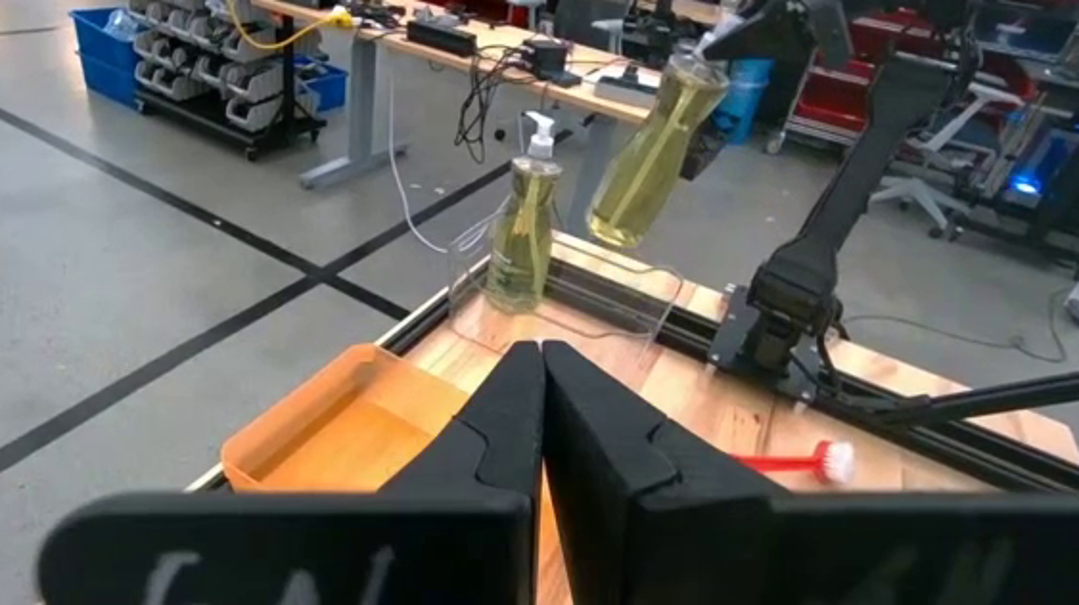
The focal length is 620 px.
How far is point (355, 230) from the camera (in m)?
2.593
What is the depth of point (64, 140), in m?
2.896
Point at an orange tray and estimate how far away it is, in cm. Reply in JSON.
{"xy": [349, 429], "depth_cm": 60.5}
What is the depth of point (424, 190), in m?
2.996
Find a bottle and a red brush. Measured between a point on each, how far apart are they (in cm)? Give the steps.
Bottle: pixel (642, 173), depth ≈ 63.0 cm
Red brush: pixel (830, 462), depth ≈ 61.8 cm
Difference across the image ≈ 34.7 cm
Depth difference = 63.0 - 61.8 = 1.2 cm
Total distance = √(difference across the image² + depth difference²) = √(34.7² + 1.2²) = 34.7 cm
